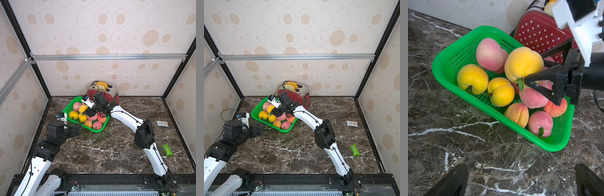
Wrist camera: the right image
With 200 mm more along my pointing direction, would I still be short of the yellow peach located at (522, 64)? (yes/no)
No
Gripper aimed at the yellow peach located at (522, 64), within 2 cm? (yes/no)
No
